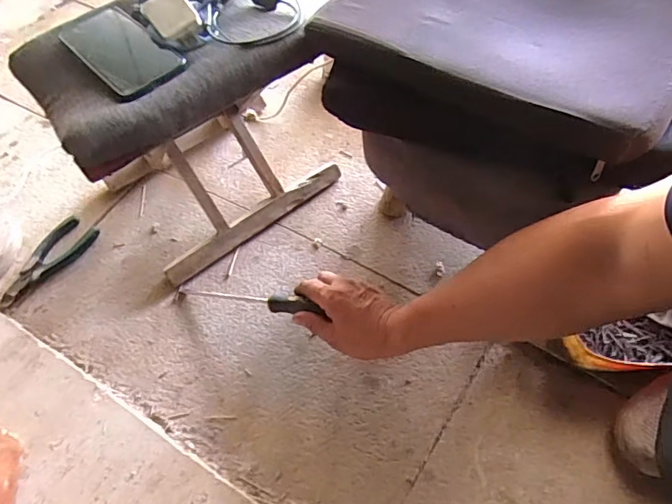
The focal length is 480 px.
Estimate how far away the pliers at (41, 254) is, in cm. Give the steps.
Opposite edges: (2, 308), (94, 226)
Real size across the line of sight ≈ 17.9 cm
Size in pixels = √((94 - 2)² + (308 - 226)²) = 123 px
Distance from the camera = focal length × real size / size in pixels = 480 × 17.9 / 123 = 69.9 cm
